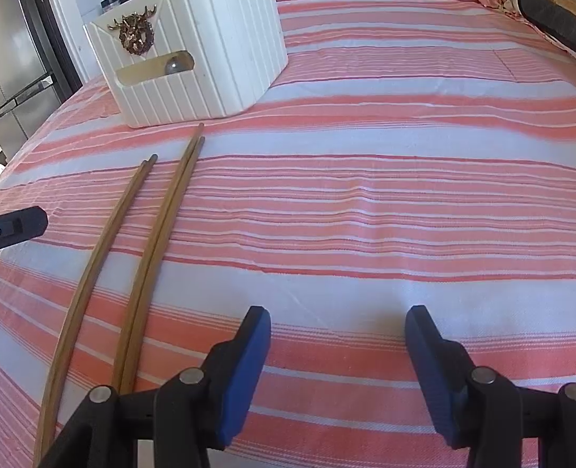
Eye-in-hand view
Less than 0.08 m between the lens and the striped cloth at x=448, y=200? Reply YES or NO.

NO

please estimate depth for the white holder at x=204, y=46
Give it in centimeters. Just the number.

20.9

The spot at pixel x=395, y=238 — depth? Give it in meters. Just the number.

0.145

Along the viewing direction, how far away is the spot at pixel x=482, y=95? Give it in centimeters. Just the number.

20.0

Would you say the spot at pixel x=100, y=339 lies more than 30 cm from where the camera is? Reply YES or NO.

NO

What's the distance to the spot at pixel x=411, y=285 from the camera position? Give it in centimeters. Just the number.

12.8

